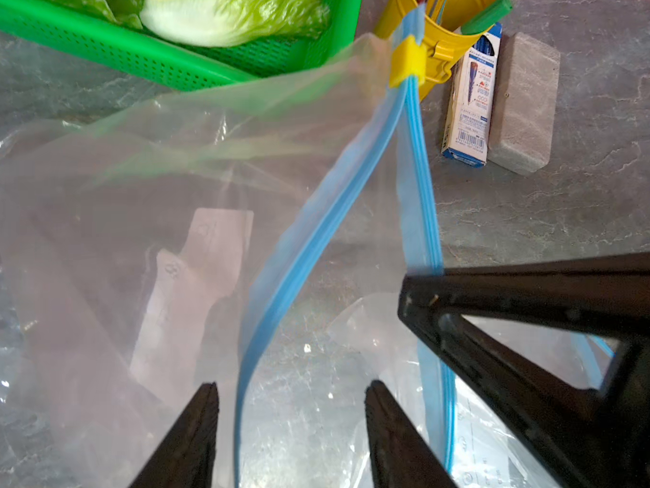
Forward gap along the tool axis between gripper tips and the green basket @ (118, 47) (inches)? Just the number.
7.6

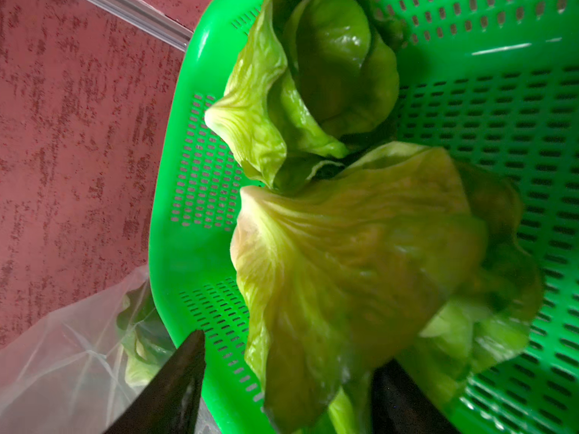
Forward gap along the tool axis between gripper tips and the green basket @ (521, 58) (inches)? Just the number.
3.7

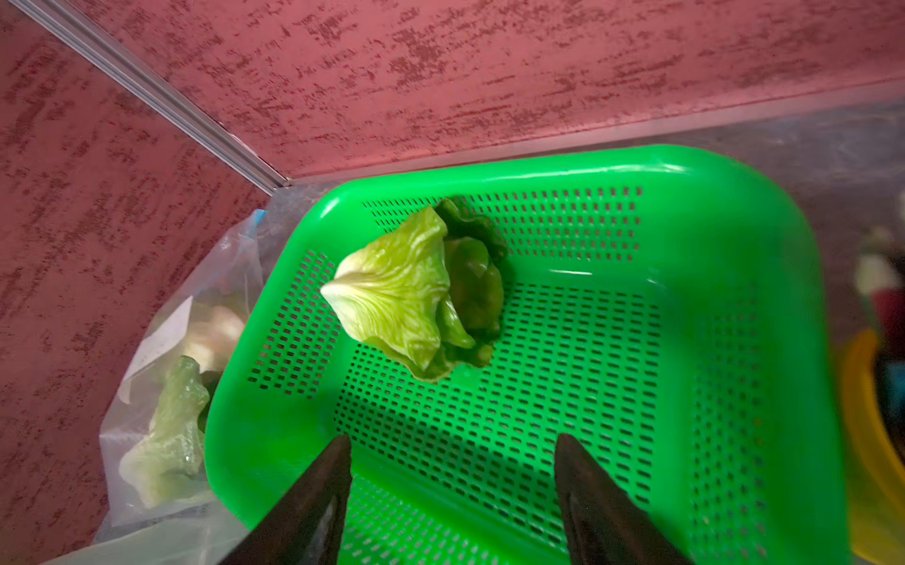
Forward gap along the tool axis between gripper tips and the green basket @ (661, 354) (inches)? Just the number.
4.5

